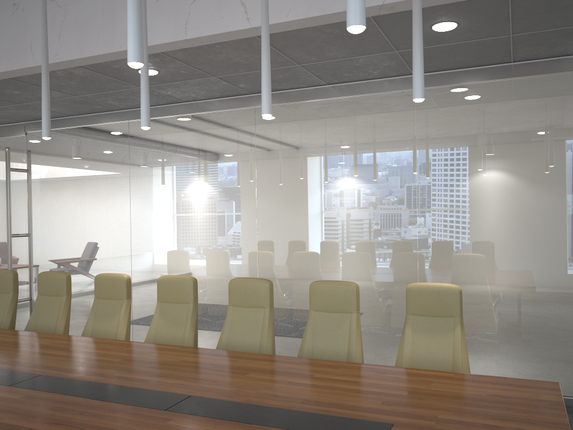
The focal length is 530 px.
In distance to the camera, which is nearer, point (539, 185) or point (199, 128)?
point (539, 185)

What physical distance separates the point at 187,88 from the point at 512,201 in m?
3.87

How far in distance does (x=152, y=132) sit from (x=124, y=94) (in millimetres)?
867

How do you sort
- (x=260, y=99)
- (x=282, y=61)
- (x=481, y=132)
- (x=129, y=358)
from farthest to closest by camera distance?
(x=260, y=99), (x=481, y=132), (x=282, y=61), (x=129, y=358)

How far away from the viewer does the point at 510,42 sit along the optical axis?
15.9ft

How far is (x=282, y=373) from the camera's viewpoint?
358 centimetres

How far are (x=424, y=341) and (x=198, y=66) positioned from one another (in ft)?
11.3

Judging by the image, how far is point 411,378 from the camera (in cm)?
343

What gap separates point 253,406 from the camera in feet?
9.74

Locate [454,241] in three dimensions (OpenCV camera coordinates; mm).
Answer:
(1826, 287, 5770)

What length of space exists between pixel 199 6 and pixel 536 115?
350 centimetres

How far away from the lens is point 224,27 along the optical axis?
14.5ft

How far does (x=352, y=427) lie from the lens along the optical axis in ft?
8.72

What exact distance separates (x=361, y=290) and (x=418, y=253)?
0.79 metres

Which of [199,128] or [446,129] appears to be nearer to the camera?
[446,129]

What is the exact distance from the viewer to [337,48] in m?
4.92

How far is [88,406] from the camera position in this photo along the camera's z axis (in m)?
3.01

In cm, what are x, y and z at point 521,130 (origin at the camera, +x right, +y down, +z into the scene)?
(243, -87, 550)

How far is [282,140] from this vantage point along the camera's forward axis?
6.58 m

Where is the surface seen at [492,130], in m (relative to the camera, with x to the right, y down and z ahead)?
(2.18, -0.89, 5.61)

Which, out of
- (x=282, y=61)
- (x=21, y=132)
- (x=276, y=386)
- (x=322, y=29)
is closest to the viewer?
(x=276, y=386)

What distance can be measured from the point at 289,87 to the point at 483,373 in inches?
153

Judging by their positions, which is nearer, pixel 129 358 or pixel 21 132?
pixel 129 358
